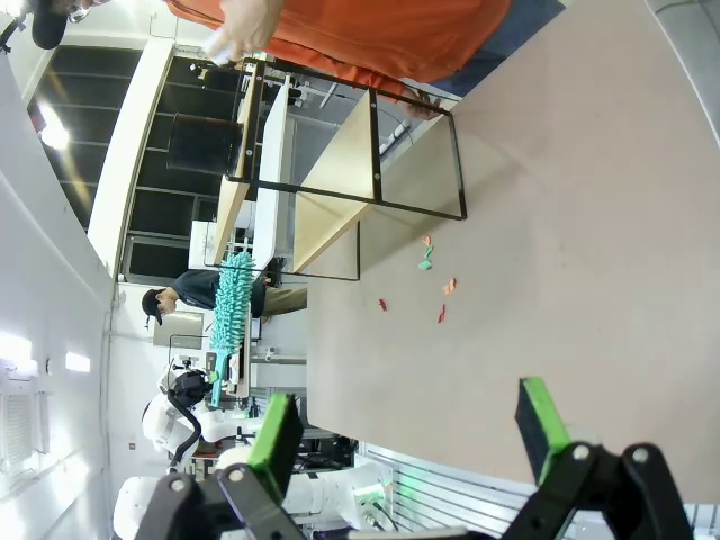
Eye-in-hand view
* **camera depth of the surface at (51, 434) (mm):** 2635
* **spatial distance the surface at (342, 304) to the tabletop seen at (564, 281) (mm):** 676
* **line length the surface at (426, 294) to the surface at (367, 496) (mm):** 632
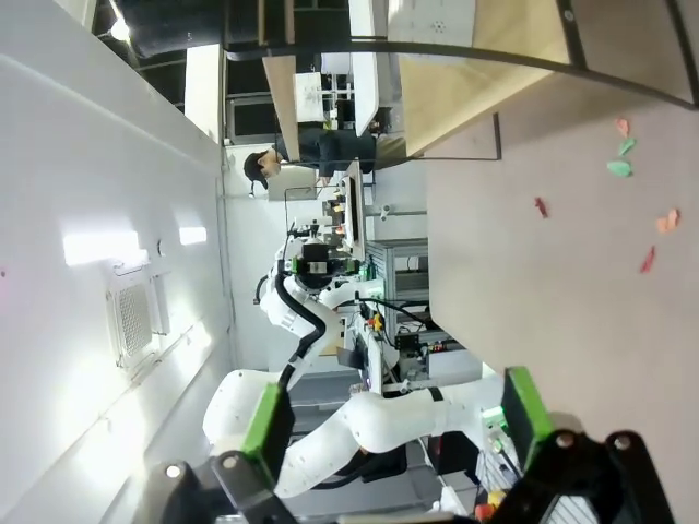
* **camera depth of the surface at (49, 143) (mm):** 1667
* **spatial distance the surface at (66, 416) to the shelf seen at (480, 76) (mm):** 2390
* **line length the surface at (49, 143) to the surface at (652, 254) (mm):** 2506
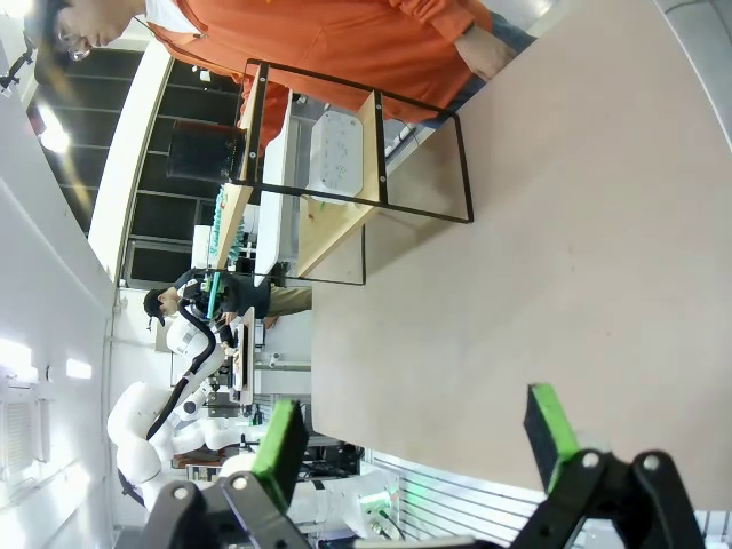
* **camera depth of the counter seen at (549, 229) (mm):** 471
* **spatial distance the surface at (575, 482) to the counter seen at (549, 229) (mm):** 430
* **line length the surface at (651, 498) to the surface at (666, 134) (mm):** 391
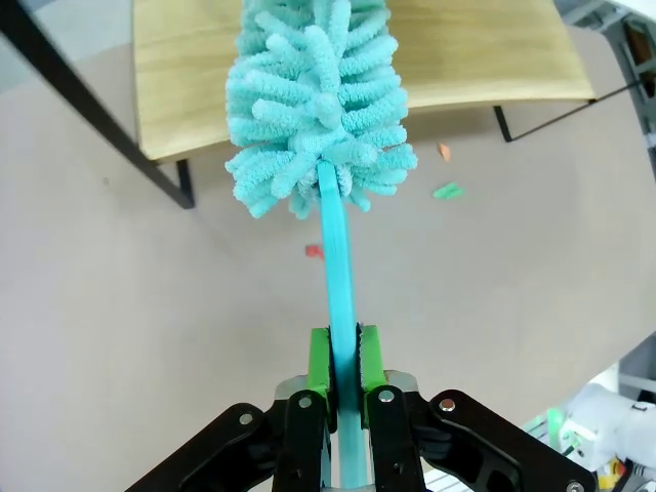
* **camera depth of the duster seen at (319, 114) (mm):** 127
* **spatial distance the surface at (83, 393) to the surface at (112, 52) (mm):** 388
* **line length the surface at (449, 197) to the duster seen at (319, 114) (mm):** 328
